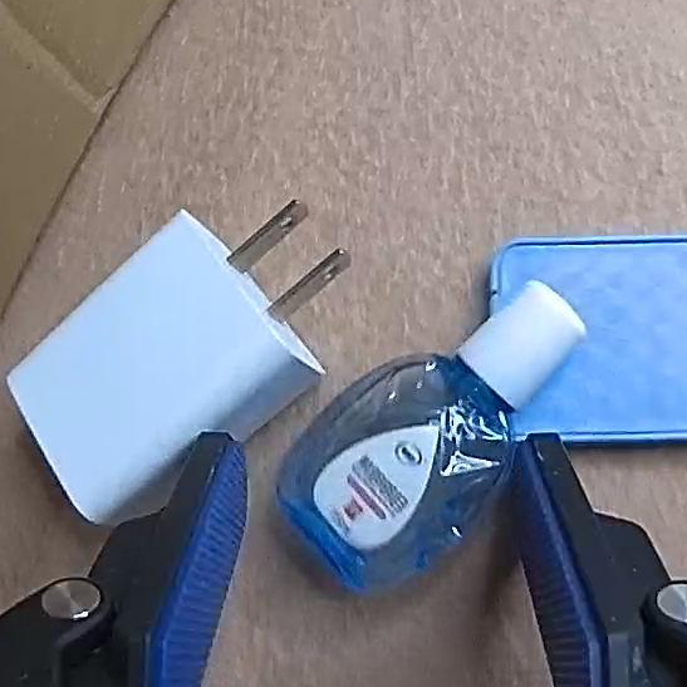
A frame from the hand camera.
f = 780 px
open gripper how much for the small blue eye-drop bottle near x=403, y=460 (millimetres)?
26 mm
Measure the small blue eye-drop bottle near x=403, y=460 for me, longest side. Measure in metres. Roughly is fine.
0.06 m
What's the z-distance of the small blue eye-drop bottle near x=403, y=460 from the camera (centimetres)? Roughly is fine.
11 cm
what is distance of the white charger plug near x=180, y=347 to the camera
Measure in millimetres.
123 mm
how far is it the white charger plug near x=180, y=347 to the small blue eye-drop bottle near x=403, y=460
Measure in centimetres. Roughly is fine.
4 cm
